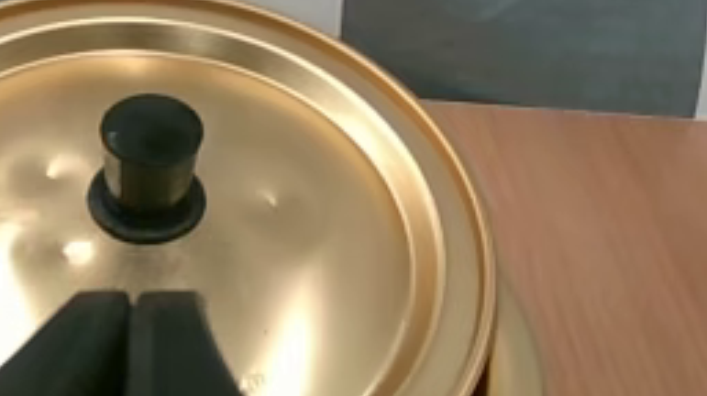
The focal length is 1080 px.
Question: Does the width of the black knob at pixel (x=144, y=196) exceed 4 centimetres?
Answer: no

Question: What's your best estimate of how long the black knob at pixel (x=144, y=196) is? A rough figure will do. Don't use digits.
Answer: three centimetres

Question: How far is the lid at pixel (x=53, y=147) from where the picture was taken? A rough figure will do. Don't use digits.
Answer: twenty-seven centimetres

